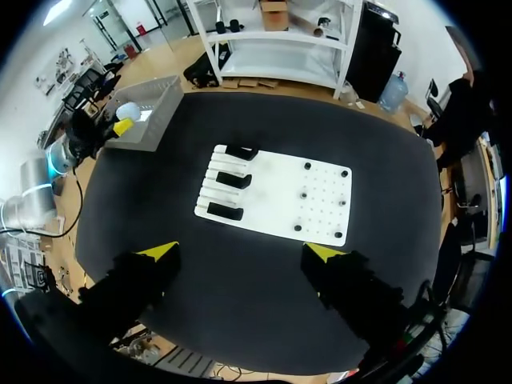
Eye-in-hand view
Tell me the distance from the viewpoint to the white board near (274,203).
30.6 cm

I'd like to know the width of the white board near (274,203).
15.6 cm

